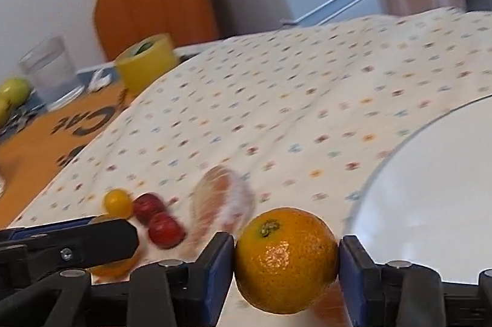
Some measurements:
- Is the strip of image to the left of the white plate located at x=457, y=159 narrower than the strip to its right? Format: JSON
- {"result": "no"}
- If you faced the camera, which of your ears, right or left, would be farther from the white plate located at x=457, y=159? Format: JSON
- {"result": "right"}
